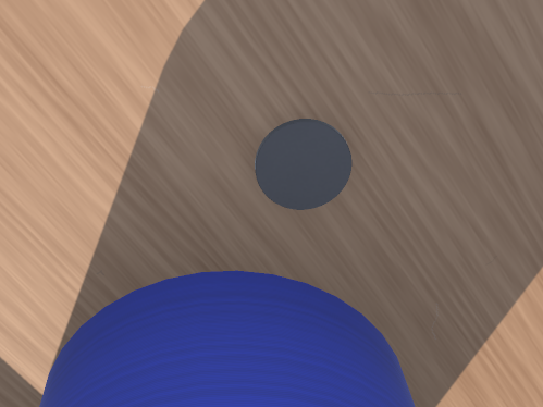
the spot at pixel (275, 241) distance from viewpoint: 6.9 inches
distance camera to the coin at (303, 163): 6.5 inches
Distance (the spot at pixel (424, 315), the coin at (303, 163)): 2.2 inches
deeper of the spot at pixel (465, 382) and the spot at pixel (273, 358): The spot at pixel (465, 382)
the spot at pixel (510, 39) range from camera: 6.2 inches
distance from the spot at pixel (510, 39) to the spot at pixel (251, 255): 2.9 inches
